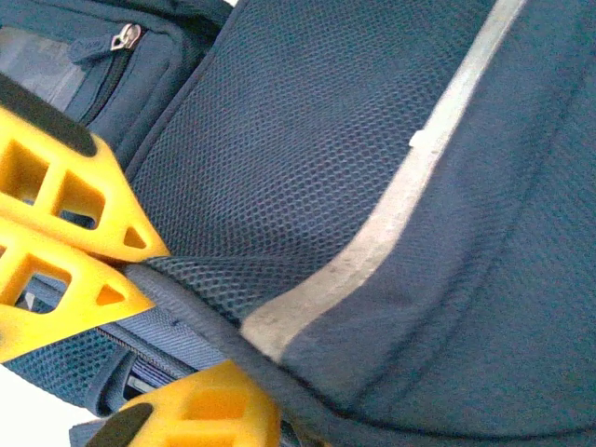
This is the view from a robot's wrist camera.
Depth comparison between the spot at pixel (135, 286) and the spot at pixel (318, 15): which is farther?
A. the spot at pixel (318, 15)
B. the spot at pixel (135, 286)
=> A.
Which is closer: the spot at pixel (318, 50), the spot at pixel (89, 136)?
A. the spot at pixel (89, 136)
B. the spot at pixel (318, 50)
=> A.
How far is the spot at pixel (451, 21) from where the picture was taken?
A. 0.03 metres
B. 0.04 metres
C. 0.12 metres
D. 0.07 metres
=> C.
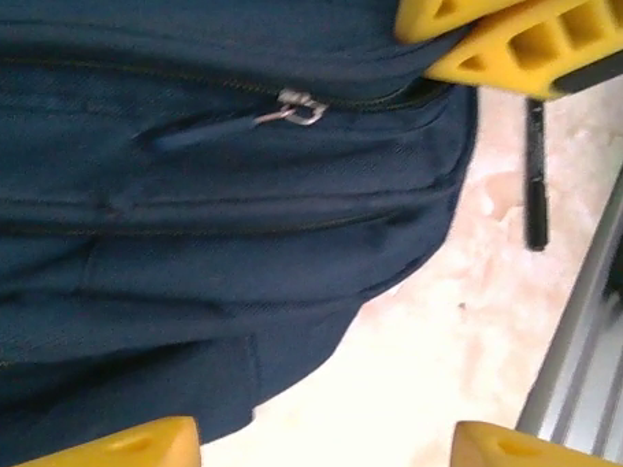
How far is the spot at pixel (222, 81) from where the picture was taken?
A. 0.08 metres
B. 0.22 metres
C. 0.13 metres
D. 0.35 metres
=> C.
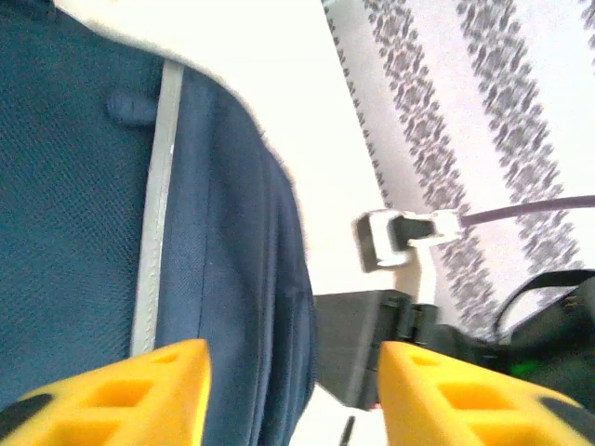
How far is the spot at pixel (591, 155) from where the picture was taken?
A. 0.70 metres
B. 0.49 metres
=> B.
